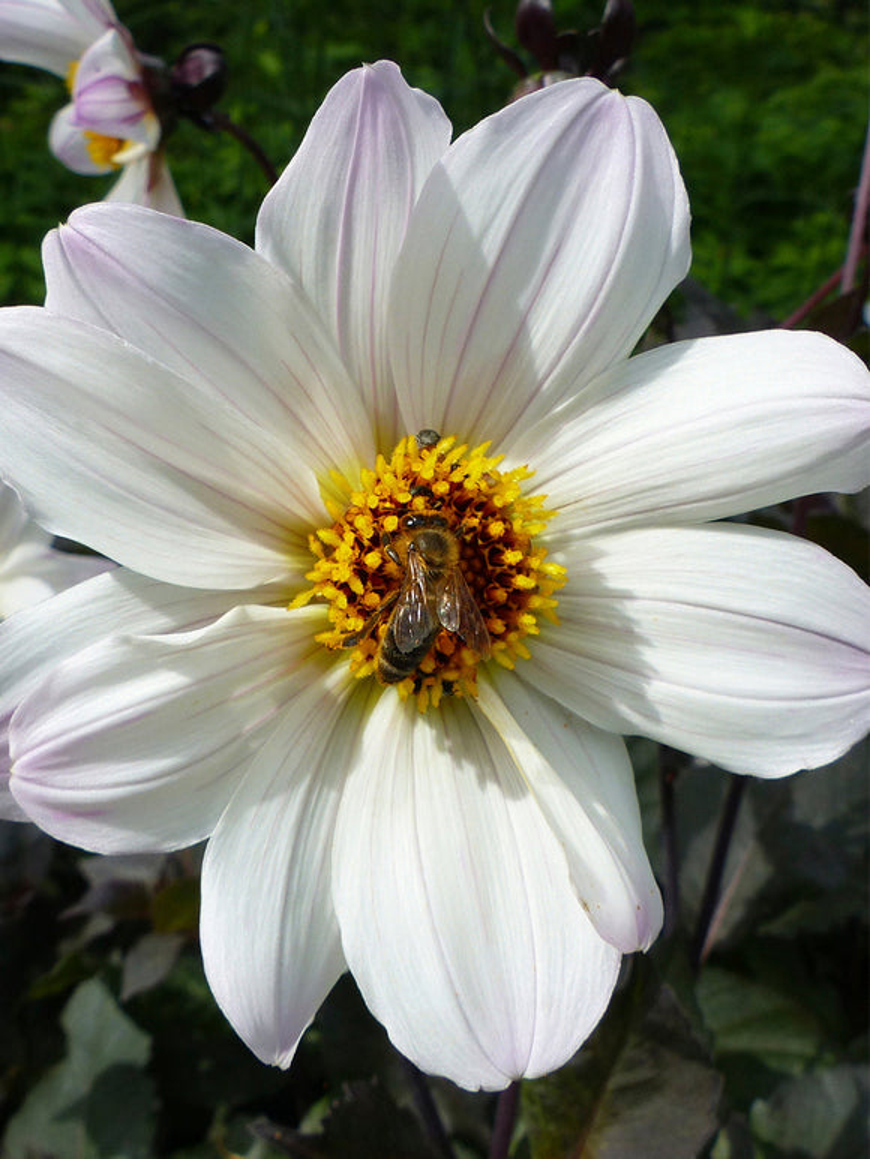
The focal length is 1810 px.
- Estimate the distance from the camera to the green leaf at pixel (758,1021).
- I'd estimate 7.9 in.
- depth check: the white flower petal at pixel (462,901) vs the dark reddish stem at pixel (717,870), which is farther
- The dark reddish stem lies farther out.
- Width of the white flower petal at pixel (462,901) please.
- Something like 0.7 in.
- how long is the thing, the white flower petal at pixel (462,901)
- About 1.2 in.
